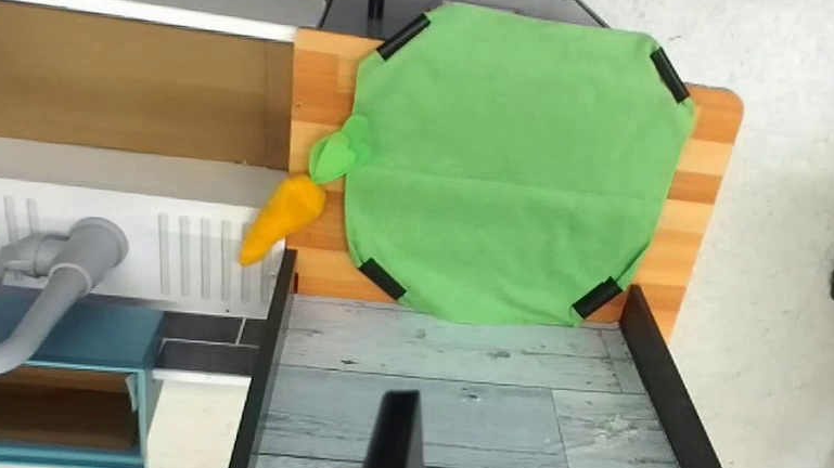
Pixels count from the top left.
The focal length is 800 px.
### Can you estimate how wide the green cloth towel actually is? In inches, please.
12.4

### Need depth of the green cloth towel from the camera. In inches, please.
28.1

